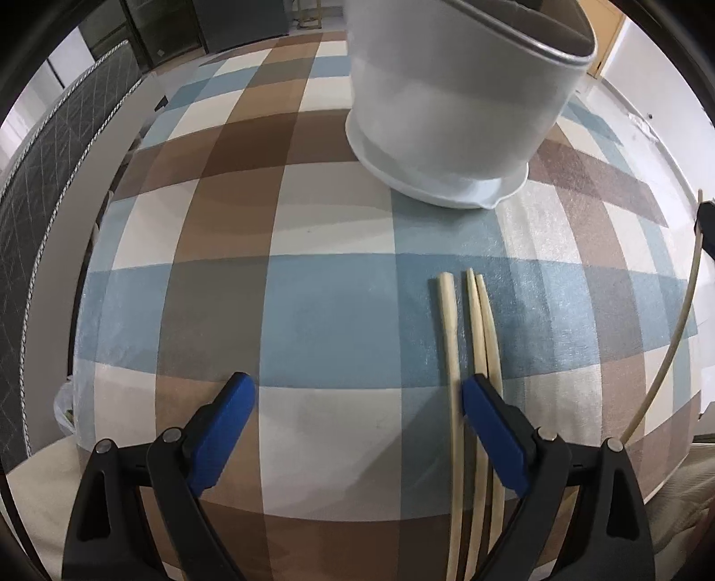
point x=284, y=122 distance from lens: 0.164 m.
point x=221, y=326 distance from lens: 0.121 m.
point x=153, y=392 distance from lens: 0.110 m.
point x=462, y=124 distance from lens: 0.080 m.
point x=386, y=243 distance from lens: 0.133 m.
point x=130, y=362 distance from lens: 0.114 m.
